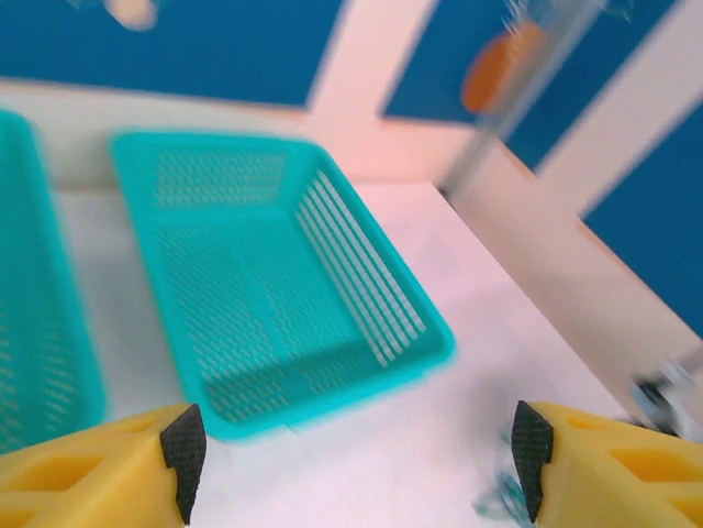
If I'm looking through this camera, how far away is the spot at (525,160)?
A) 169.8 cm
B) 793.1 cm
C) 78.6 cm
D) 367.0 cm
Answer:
C) 78.6 cm
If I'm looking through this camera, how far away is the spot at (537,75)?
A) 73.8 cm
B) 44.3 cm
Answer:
A) 73.8 cm
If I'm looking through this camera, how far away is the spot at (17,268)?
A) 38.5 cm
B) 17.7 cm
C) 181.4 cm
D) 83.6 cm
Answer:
A) 38.5 cm
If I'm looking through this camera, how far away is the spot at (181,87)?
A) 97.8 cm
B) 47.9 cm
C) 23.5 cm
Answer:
B) 47.9 cm
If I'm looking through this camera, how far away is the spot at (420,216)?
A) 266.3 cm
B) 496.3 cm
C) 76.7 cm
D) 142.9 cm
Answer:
C) 76.7 cm
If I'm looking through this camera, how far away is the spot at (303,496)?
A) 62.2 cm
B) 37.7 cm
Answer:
B) 37.7 cm
